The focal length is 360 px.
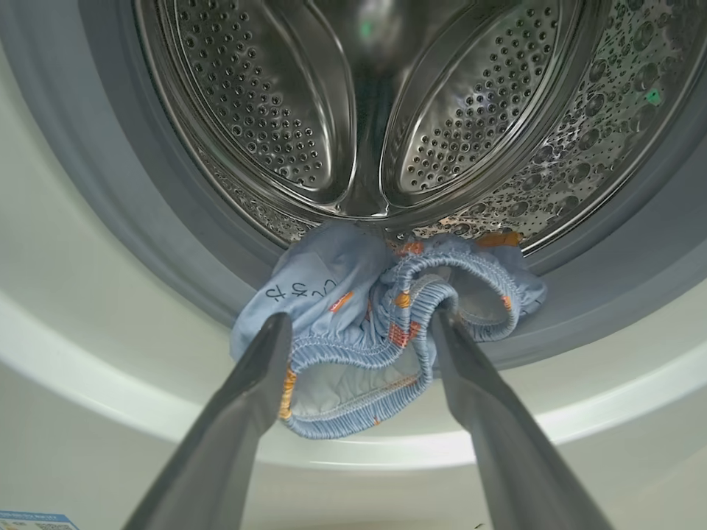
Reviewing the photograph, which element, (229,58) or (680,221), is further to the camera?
(229,58)

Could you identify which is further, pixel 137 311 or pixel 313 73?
pixel 313 73

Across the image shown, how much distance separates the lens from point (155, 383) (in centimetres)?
18.3

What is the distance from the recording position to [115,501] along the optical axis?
0.213 metres

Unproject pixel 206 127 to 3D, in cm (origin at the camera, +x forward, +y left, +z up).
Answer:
(39.7, 16.4, 15.4)

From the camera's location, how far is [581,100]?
0.360 meters

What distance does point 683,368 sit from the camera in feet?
0.686

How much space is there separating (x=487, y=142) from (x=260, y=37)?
11.01 inches

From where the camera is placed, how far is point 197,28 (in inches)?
13.86

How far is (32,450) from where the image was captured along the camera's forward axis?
17.4 centimetres

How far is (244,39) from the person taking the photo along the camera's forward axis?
1.168 feet

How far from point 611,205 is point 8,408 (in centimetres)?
33.6

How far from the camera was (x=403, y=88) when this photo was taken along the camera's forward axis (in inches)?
15.22

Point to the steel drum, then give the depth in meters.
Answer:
(355, 110), 0.399 meters

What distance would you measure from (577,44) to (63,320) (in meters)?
0.486

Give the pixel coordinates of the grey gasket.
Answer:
(163, 220)

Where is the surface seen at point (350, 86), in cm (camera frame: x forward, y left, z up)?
(38.2, 0.3, 19.3)

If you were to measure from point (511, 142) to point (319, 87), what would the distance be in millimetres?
238
